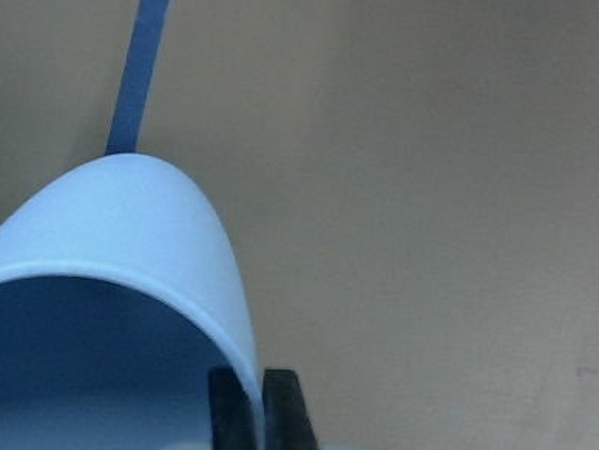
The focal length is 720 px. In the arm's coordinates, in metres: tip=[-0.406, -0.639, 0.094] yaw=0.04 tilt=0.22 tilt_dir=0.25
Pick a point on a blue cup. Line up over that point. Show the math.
Blue cup: at (104, 296)
Going straight down, the gripper lands at: (204, 346)
Gap right in the picture ≈ -0.026 m
Gap up in the picture ≈ 0.007 m
Picture right, in the arm's axes = (cos(yaw), sin(yaw)) = (cos(0.04), sin(0.04)) = (0.999, 0.040)
Picture up, in the arm's axes = (-sin(yaw), cos(yaw)) = (-0.040, 0.999)
Move = gap right * picture right + gap up * picture up = -0.026 * (0.999, 0.040) + 0.007 * (-0.040, 0.999) = (-0.026, 0.006) m
Target = tip + move = (-0.406, -0.639) + (-0.026, 0.006) = (-0.432, -0.633) m
Length of the move = sqrt((-0.026)^2 + 0.006^2) = 0.027 m
Lined up to begin with (within 0.02 m)? 0.027 >= 0.02, so no
